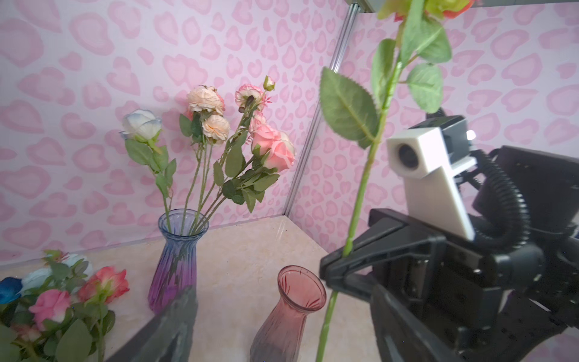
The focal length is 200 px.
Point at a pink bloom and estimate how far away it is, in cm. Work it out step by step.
Location: (53, 302)
Opposite edges: (44, 292), (58, 322)
Size in pixels = sqrt((58 - 44)^2 + (322 - 292)^2) = 33 px
True size: about 5.6 cm
Depth = focal length * true size / size in pixels = 200 * 5.6 / 33 = 33.9 cm
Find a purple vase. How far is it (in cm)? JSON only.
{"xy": [175, 274], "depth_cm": 44.3}
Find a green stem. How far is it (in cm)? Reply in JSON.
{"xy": [390, 87], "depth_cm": 14.1}
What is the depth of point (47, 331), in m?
0.34
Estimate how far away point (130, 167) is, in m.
0.57
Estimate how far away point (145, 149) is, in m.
0.42
